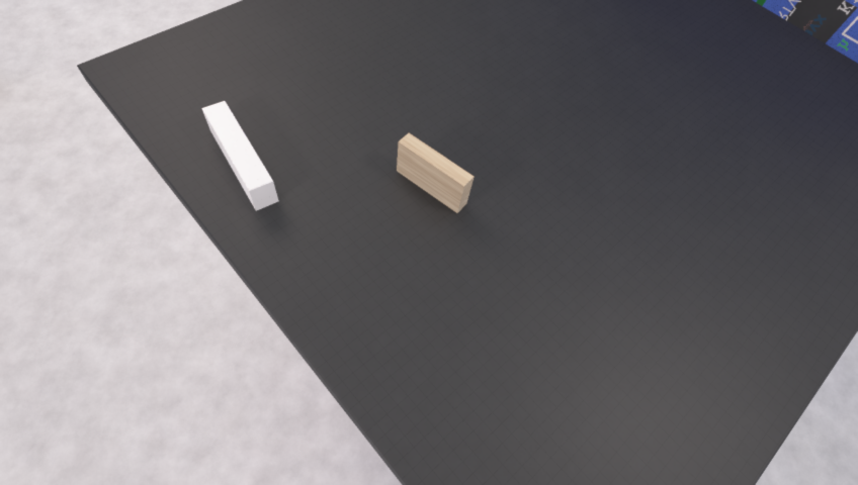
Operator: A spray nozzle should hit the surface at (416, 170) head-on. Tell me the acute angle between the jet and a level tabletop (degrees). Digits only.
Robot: 0
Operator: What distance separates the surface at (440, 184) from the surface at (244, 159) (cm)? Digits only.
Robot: 21.3
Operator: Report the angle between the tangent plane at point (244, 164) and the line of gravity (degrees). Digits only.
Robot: 90
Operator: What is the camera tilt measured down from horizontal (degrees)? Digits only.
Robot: 59
